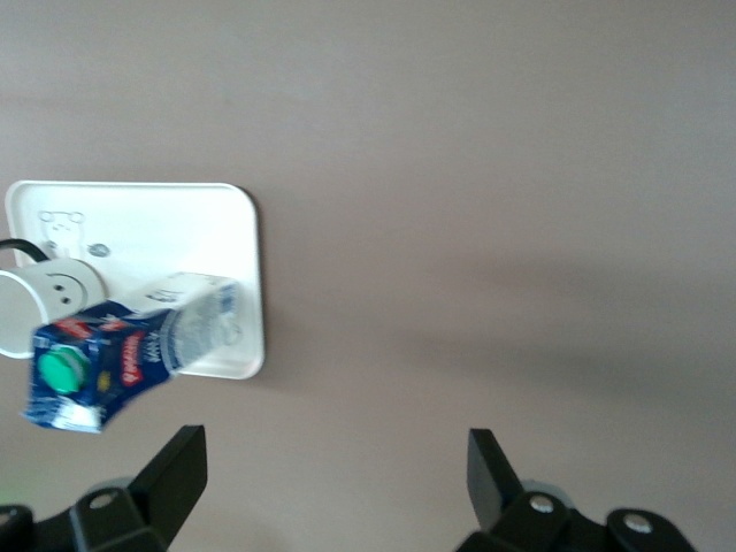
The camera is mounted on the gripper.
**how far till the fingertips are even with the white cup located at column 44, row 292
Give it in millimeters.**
293

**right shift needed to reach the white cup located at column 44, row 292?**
No

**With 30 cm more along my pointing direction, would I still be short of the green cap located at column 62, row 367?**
No

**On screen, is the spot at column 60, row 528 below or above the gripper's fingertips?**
Below

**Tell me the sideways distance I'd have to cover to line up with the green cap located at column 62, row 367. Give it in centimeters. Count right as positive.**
-20.4

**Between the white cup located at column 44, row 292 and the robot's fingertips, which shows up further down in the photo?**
The robot's fingertips

